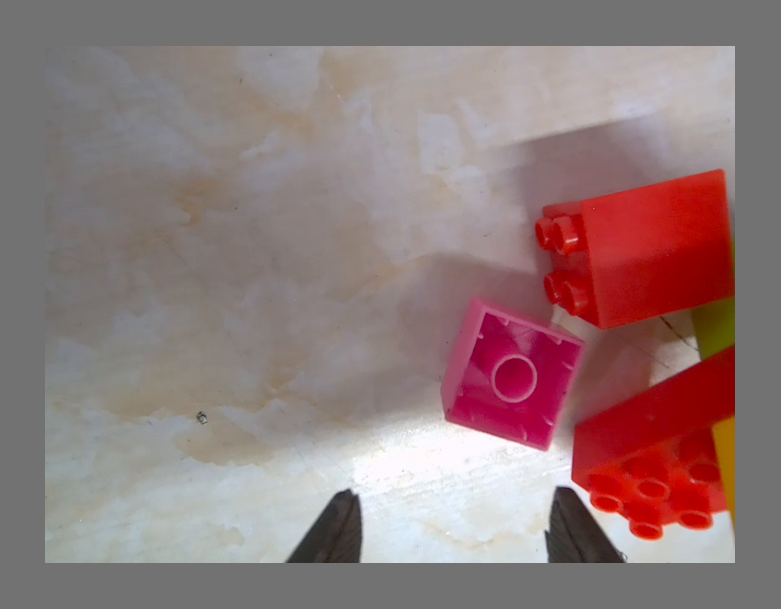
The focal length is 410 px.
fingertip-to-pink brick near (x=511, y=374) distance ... 38 millimeters
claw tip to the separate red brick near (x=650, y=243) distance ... 80 millimeters
